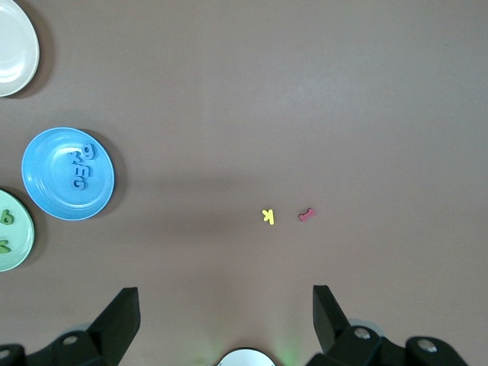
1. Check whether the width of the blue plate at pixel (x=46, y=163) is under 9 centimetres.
nope
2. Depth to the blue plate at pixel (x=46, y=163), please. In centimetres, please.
62
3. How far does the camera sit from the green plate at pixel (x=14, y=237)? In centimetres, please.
66
